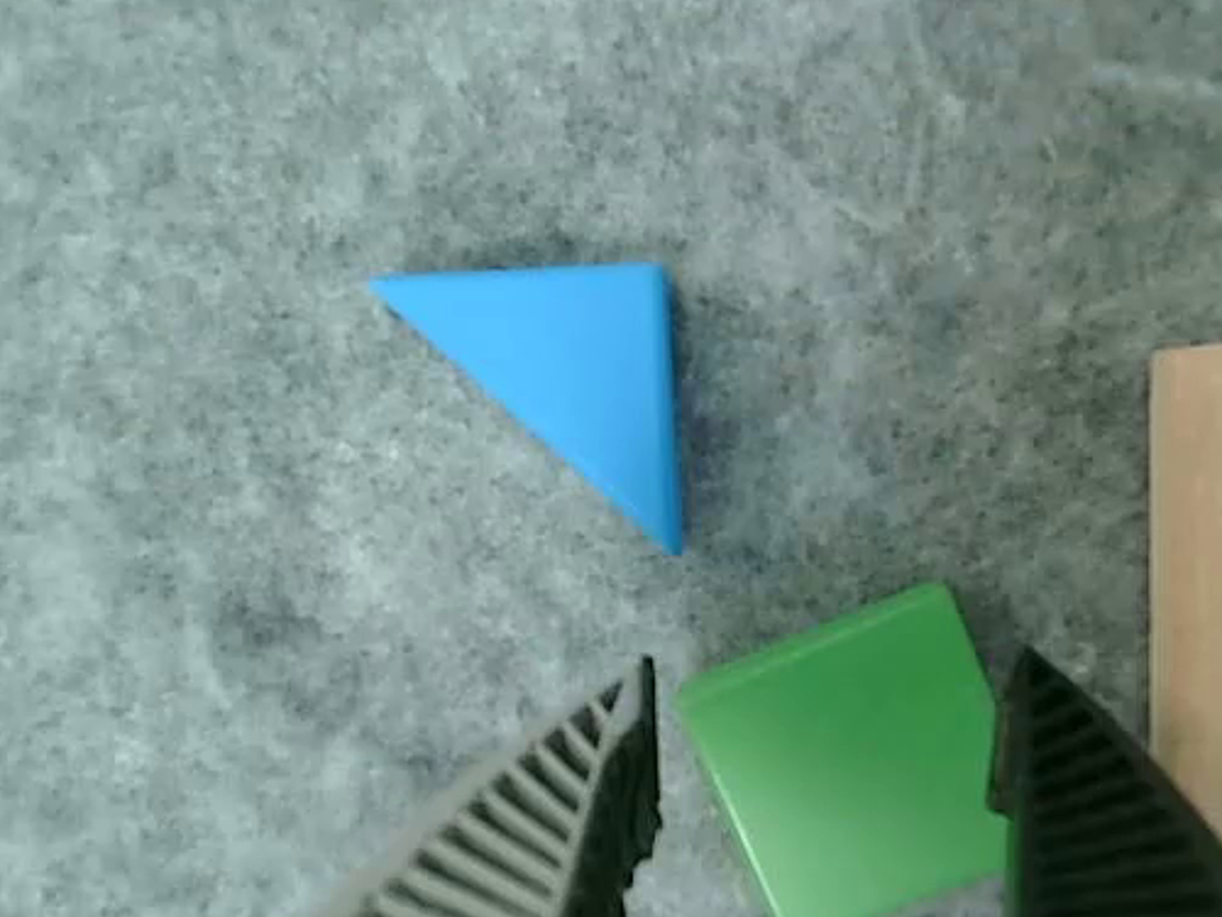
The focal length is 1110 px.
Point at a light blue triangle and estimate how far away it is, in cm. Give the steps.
Location: (565, 385)
Edge pixels: (522, 422), (661, 264)
Size in the image = √((661 - 522)² + (422 - 264)²) = 210 px
Real size ≈ 2.2 cm
Depth = focal length · real size / size in the image = 1110 · 2.2 / 210 = 11.6 cm
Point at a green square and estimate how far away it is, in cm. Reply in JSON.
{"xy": [849, 793], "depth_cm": 12.4}
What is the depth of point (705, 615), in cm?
13.3
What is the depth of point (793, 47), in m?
0.115
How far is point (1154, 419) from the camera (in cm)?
12.0
